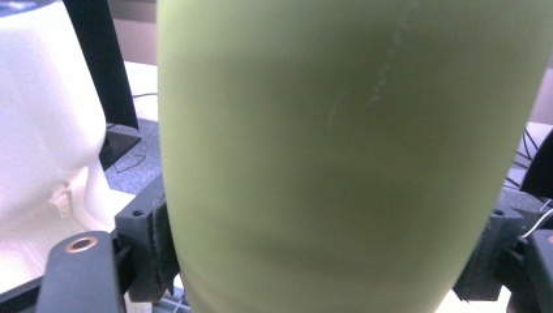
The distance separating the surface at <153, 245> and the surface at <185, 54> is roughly 49 millimeters.
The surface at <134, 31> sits 1400 millimeters from the camera.
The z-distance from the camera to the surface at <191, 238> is 65 millimeters.
